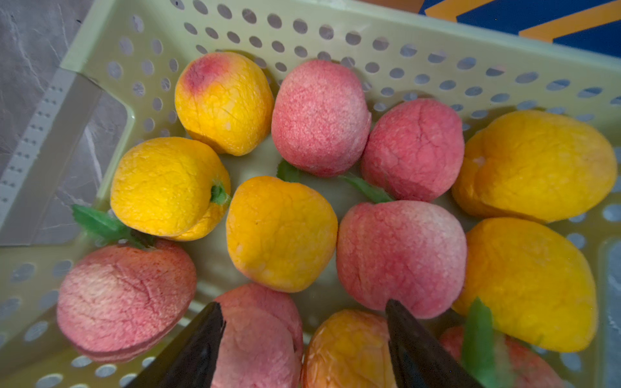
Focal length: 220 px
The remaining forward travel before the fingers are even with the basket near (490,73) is 0.065 metres.
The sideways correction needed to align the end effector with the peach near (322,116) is 0.009 metres right.
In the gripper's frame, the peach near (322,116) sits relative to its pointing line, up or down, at 0.068 metres up.
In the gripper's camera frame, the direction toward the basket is up.
